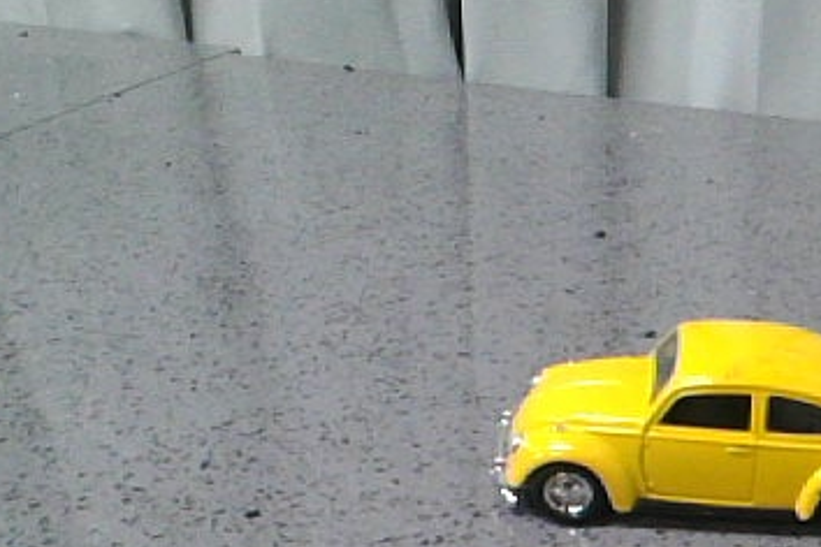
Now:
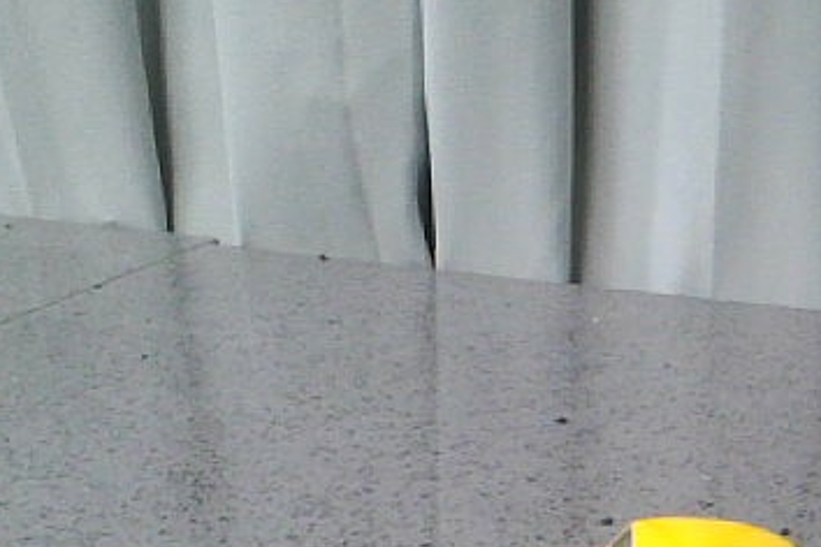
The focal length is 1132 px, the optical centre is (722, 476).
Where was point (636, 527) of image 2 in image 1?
[682, 329]
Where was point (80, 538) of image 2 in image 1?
[109, 340]
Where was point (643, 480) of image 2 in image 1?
[686, 295]
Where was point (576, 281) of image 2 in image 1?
[613, 95]
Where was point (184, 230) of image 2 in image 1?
[204, 39]
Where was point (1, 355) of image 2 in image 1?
[21, 161]
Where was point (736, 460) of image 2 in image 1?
[783, 275]
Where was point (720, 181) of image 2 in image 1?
out of view
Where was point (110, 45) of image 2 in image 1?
out of view
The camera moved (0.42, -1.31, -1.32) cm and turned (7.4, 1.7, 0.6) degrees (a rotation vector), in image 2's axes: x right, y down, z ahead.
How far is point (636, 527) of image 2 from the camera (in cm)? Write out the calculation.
Same point in image 1: (682, 329)
Lens distortion: small
Corrected for the turn = (682, 329) rotated by (-7.4, -1.7, -0.6) degrees = (648, 477)
Shift in y = 477 - 527 = -50 px
Pixels from centre = 477 - 476 = 1 px
Depth = (focal length * move down - pixels from centre * move ahead) / shift = (1132 * (-1.31) - 1 * (-1.32)) / (-50) = (-1482.92 - (-1.32)) / (-50) = -1481.6 / (-50) = 29.6 cm
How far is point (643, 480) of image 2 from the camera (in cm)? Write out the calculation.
Same point in image 1: (686, 295)
Lens distortion: small
Corrected for the turn = (686, 295) rotated by (-7.4, -1.7, -0.6) degrees = (652, 443)
Shift in y = 443 - 480 = -37 px
Pixels from centre = 443 - 476 = -33 px
Depth = (focal length * move down - pixels from centre * move ahead) / shift = (1132 * (-1.31) - (-33) * (-1.32)) / (-37) = (-1482.92 - 43.56) / (-37) = -1526.48 / (-37) = 41.3 cm
